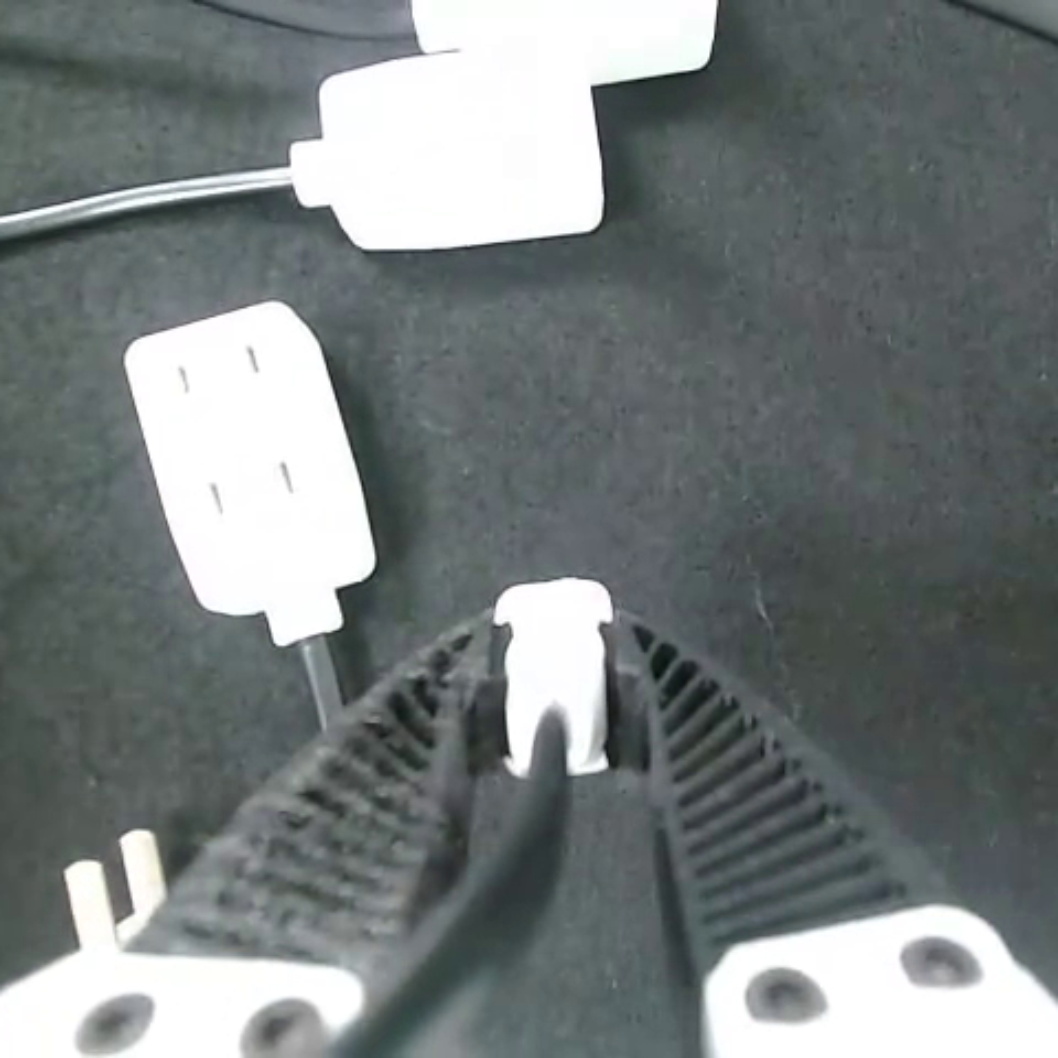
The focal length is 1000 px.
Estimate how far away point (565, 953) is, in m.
0.171
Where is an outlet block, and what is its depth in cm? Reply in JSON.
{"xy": [245, 463], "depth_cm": 16.5}
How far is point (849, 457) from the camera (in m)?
0.185
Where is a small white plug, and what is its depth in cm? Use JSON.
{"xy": [552, 695], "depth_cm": 12.2}
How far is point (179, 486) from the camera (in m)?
0.166
